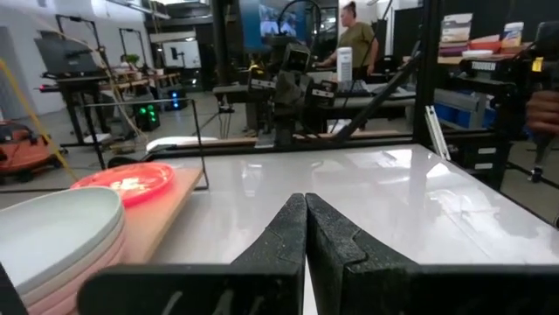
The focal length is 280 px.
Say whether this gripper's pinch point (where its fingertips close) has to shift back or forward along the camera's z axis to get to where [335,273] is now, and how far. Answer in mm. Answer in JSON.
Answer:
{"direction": "back", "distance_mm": 41}

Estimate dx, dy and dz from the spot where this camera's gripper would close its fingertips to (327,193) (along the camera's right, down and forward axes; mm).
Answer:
(72, 41, 403)

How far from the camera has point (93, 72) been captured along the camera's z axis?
12.022ft

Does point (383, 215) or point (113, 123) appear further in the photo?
point (113, 123)

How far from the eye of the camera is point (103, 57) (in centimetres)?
371.1

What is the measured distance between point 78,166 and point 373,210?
3.779 meters

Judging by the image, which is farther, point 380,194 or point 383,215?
point 380,194

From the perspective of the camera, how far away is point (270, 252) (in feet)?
0.206

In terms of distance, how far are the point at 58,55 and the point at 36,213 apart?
165.01 inches

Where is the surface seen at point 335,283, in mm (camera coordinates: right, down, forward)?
(13, 30, 69)

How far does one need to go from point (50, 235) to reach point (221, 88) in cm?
87.6

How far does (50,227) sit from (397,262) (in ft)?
1.196

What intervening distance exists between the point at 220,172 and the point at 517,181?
2715 millimetres

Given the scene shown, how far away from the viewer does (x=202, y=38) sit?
14.291 ft

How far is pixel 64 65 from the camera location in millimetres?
3463

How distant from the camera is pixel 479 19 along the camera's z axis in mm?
2245

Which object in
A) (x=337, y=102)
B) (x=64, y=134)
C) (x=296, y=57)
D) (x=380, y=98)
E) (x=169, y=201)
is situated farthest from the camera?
(x=64, y=134)

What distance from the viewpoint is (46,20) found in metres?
3.800

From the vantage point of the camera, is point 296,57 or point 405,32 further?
point 405,32

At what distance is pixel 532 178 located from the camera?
235.1 cm

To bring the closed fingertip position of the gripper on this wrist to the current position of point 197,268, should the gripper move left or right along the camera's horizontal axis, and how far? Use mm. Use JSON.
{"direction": "left", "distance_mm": 21}

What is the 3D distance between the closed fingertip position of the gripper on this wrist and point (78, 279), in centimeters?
21.8

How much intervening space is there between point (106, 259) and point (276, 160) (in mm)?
474

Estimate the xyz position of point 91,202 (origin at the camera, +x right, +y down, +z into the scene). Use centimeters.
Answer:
(-21.1, 4.6, 31.0)

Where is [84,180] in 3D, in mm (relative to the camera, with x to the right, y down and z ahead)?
(-330, 34, 468)

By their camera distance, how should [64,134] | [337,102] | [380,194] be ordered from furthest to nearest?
1. [64,134]
2. [337,102]
3. [380,194]

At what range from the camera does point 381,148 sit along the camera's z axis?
72.3 centimetres
